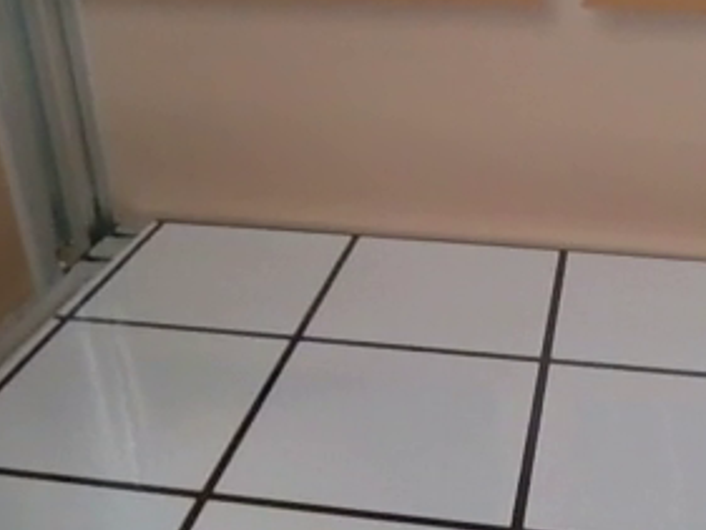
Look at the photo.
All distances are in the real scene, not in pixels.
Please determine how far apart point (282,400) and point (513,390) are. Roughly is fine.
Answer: 84 mm
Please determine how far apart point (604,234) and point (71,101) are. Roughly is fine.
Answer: 276 mm
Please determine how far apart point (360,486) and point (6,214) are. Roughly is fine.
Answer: 272 mm
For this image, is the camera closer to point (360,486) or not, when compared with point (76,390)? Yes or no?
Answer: yes
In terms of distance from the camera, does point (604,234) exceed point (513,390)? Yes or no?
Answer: yes
